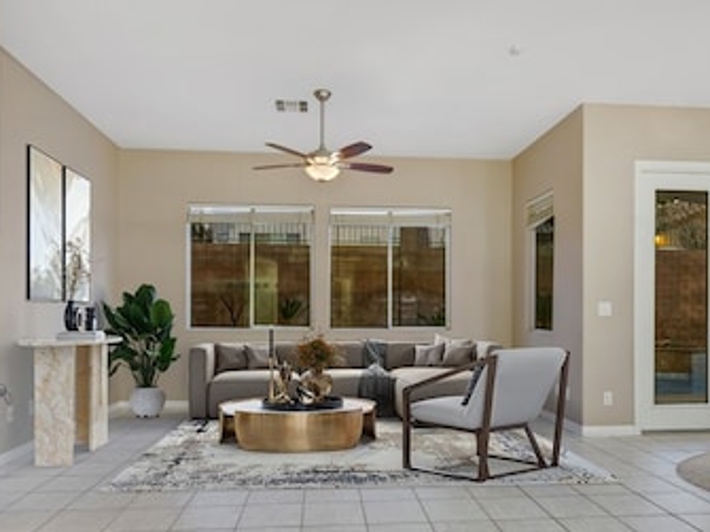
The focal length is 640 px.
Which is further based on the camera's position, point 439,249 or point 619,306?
point 439,249

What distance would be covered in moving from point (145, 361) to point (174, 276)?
49.5 inches

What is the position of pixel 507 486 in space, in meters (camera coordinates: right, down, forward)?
(0.95, 1.37, 3.86)

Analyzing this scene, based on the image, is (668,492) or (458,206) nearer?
(668,492)

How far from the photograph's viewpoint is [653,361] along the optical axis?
18.5 ft

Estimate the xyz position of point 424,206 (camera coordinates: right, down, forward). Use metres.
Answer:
(0.85, -0.70, 7.76)

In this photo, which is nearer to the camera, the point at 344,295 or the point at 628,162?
the point at 628,162

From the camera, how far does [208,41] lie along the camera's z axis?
450 centimetres

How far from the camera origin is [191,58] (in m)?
4.81

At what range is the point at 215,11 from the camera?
4.06 m

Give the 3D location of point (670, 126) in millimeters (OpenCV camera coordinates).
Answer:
(2833, -1239, 5777)

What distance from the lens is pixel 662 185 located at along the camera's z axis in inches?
227

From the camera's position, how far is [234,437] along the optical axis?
5.20m

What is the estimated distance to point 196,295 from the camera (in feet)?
25.0

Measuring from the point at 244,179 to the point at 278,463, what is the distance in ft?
13.1

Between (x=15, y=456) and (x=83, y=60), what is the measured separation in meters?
2.94

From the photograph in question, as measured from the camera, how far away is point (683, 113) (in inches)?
228

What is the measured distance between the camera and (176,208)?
24.7 feet

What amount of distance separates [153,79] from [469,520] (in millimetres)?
4107

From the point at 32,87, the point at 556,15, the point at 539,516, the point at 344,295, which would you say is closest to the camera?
the point at 539,516

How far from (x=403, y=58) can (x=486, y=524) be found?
3258mm

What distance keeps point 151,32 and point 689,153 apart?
4612 millimetres

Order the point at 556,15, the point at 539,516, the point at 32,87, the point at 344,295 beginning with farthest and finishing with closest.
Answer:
the point at 344,295 → the point at 32,87 → the point at 556,15 → the point at 539,516
